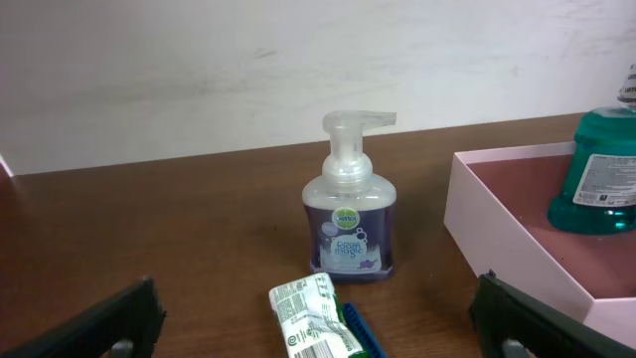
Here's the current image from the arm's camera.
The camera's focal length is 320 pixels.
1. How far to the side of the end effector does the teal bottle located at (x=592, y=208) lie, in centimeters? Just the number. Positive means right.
+27.7
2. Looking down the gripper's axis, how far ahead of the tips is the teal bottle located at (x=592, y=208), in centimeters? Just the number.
20.7
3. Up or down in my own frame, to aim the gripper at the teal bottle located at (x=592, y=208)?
down
